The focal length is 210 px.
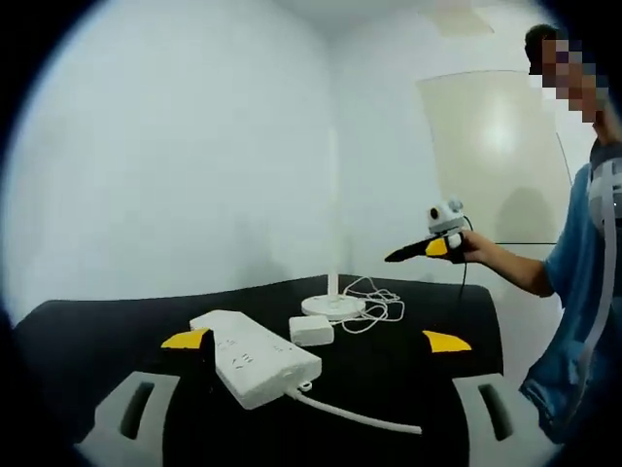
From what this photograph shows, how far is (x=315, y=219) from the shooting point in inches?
34.61

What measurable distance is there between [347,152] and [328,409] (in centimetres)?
96.0

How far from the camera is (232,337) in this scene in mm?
228

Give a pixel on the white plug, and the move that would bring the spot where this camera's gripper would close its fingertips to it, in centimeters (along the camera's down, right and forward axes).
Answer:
[311,330], offset (8.6, -0.6, 15.9)

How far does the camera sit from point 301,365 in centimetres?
18.4

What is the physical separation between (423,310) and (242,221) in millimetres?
580

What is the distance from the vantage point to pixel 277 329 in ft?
1.109

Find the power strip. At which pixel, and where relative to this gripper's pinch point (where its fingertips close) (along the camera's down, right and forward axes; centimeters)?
[255, 358], offset (7.7, -6.3, 6.0)

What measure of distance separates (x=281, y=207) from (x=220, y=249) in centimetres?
27.8

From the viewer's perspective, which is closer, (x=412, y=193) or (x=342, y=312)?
(x=342, y=312)

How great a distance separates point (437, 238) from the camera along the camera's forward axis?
1.159 feet

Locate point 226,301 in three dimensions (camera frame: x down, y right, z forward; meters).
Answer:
(0.169, -0.242, 0.496)

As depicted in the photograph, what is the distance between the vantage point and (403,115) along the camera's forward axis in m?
0.711

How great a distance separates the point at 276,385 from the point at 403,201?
75.1cm

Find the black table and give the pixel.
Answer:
(409, 360)

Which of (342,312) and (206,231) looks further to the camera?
(206,231)

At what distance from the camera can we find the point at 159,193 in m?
0.441

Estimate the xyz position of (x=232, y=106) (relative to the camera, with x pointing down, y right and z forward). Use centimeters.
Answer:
(-46.4, -29.9, 57.5)

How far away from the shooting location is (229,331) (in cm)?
24.2

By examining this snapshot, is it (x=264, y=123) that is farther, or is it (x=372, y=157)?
(x=372, y=157)
